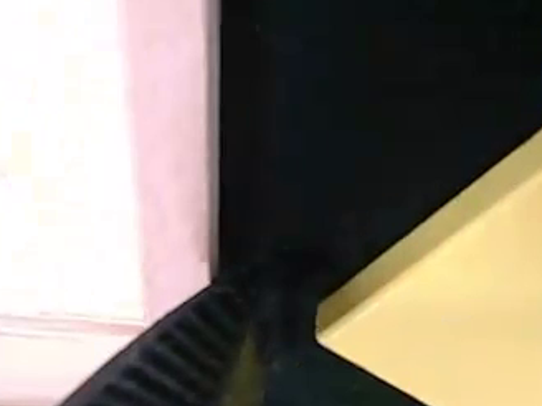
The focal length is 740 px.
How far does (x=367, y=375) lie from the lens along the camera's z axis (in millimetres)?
137

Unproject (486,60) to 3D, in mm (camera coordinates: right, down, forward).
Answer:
(27, -18, 92)

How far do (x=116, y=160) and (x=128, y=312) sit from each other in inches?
1.28

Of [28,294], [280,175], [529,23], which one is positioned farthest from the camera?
[28,294]

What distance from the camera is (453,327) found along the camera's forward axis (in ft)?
0.368

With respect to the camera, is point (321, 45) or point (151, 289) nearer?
point (321, 45)

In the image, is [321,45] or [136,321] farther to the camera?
[136,321]

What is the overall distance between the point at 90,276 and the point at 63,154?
0.025m

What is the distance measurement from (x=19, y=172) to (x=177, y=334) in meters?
0.033

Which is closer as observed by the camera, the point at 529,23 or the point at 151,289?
the point at 529,23

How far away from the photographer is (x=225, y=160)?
0.109 metres

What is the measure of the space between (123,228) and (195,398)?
0.033 meters

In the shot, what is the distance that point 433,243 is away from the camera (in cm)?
10.4

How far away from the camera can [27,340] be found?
0.450 feet

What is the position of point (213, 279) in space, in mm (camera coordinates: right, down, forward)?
(-9, 12, 119)

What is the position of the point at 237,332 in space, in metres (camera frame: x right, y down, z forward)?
(-0.005, 0.018, 0.107)

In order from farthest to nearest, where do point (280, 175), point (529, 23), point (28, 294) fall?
point (28, 294)
point (280, 175)
point (529, 23)

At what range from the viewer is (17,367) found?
0.142 meters

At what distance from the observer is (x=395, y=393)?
0.140m

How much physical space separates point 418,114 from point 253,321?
3.8 centimetres

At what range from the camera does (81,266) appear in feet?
0.408

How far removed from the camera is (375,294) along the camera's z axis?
0.362 feet

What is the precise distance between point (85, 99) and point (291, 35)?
0.030 m
